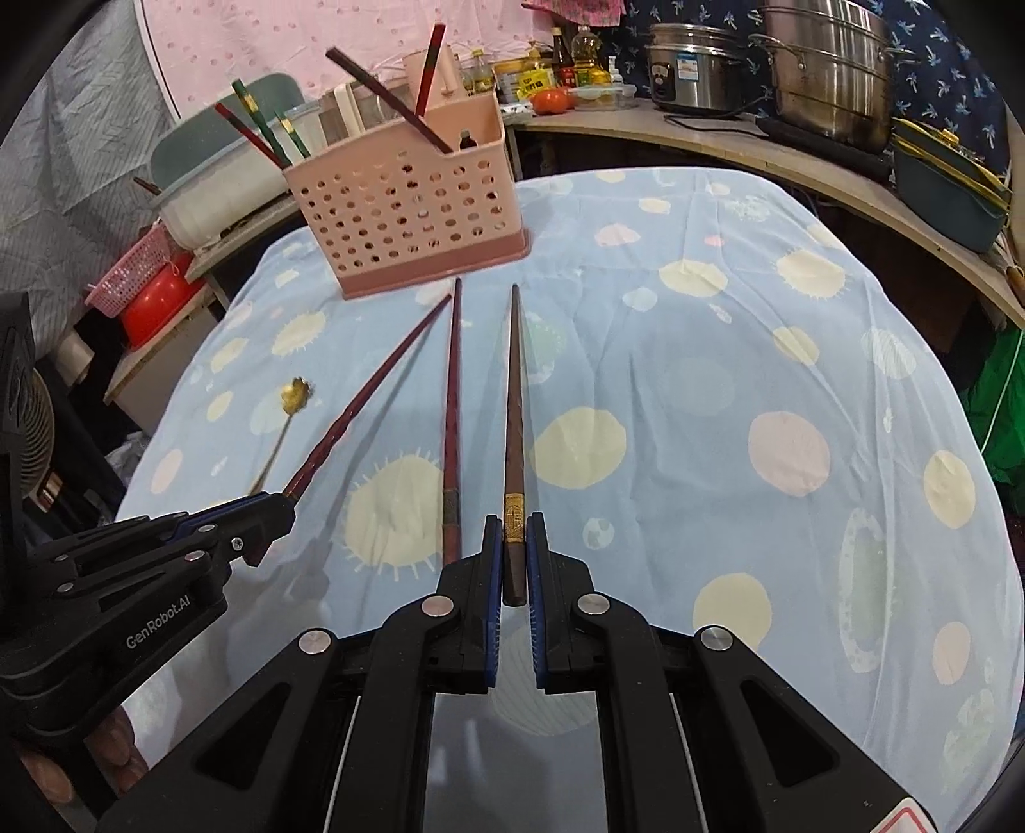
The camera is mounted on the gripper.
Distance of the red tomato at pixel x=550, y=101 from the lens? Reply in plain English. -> The distance from the camera to the red tomato at pixel x=550, y=101 comes out to 29.3 in.
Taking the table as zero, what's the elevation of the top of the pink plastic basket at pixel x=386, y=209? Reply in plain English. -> The top of the pink plastic basket at pixel x=386, y=209 is 5.2 in above the table.
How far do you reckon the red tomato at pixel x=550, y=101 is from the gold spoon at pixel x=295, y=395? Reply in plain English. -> The Euclidean distance from the red tomato at pixel x=550, y=101 to the gold spoon at pixel x=295, y=395 measures 38.4 in.
